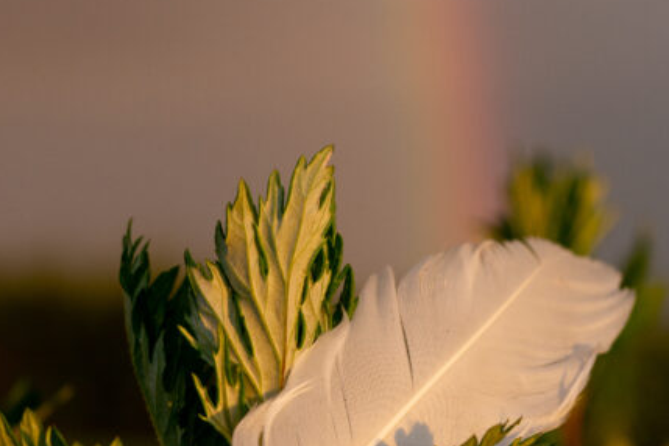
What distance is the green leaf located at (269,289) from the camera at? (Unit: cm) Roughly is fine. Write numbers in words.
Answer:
Twenty-eight centimetres.
